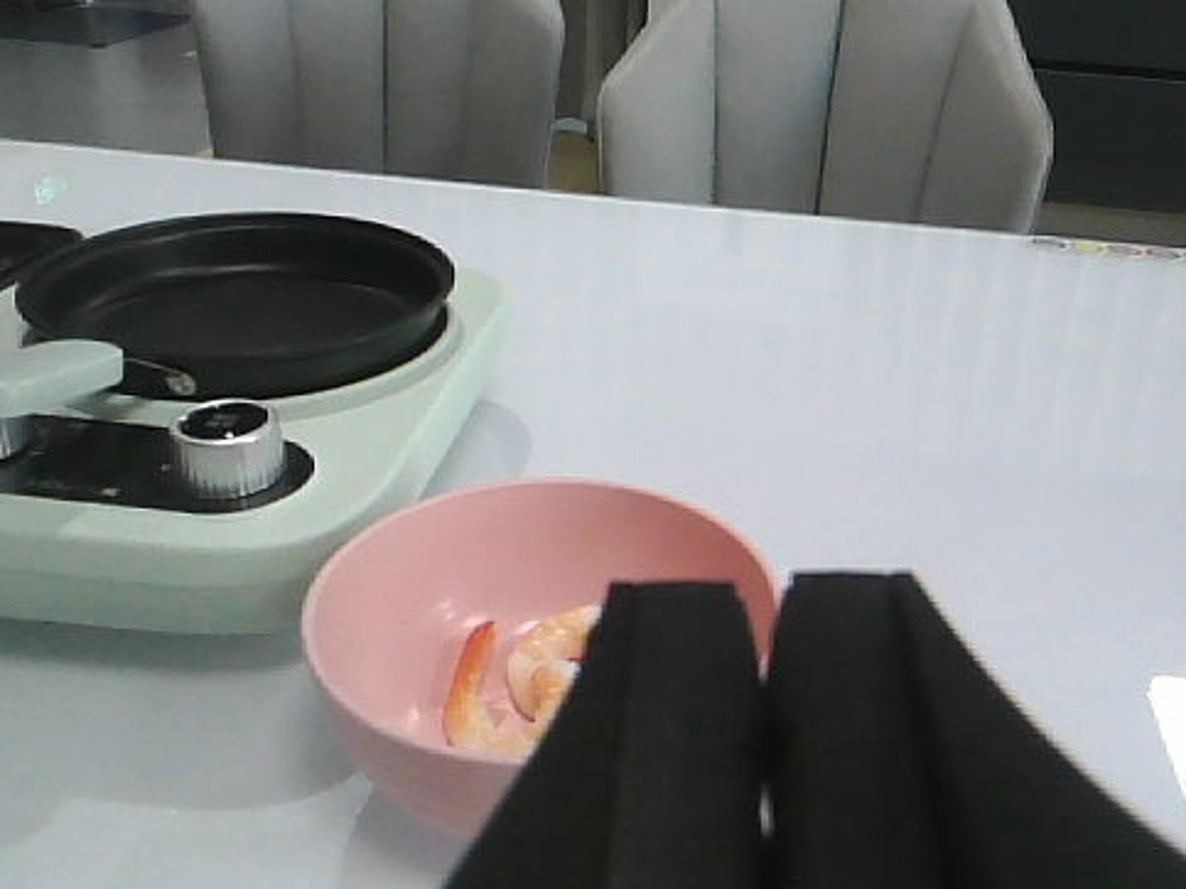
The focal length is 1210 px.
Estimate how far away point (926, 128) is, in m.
1.301
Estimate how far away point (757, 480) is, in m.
0.536
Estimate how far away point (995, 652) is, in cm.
43.5
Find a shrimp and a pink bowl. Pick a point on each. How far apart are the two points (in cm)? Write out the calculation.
Shrimp: pixel (541, 661), depth: about 37.3 cm
Pink bowl: pixel (514, 551), depth: about 39.1 cm
Gap across the image: about 3.3 cm
Depth gap = 39.1 - 37.3 = 1.8 cm
Total distance = sqrt(gap across the image^2 + depth gap^2) = sqrt(3.3^2 + 1.8^2) = 3.8 cm
